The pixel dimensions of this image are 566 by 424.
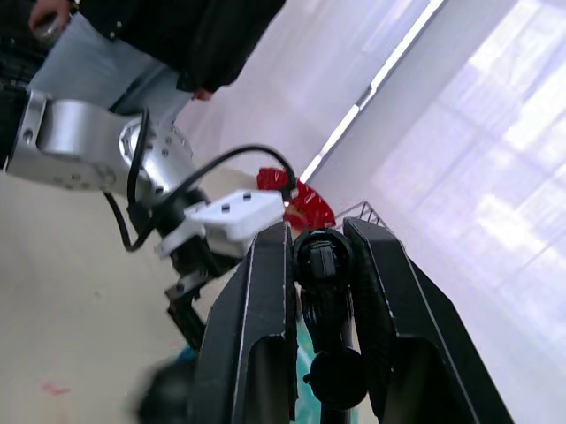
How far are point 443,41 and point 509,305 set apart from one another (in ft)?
2.33

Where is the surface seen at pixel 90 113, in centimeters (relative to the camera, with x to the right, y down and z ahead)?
(-13.8, -7.0, 24.8)

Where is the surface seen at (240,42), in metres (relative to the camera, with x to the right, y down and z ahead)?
(-0.106, -0.437, 0.895)

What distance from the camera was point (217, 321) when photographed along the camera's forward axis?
63mm

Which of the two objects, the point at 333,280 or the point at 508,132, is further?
the point at 508,132

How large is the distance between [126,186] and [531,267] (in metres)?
0.81

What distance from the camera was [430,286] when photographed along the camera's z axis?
0.07m

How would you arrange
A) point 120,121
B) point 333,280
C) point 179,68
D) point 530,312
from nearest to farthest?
point 333,280
point 120,121
point 530,312
point 179,68

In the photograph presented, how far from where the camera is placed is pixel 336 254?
0.282 feet

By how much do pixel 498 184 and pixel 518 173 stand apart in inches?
1.85

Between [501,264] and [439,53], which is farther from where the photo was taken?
[439,53]

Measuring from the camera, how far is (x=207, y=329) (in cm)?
6.2

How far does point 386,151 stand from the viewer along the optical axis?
0.99m

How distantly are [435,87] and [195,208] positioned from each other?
90.7cm

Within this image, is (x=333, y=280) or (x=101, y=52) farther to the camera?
(x=101, y=52)

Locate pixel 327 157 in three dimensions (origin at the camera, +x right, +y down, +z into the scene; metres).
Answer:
(0.151, -0.170, 1.116)

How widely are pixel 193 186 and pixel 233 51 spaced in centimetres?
74.9

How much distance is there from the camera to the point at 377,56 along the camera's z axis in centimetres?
107.2

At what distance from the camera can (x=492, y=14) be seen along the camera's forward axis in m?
0.88

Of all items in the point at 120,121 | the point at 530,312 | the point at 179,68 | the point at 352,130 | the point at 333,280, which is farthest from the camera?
the point at 352,130

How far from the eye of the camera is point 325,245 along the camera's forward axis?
86 mm

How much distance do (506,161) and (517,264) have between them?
9.62 inches

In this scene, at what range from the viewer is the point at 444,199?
0.87m
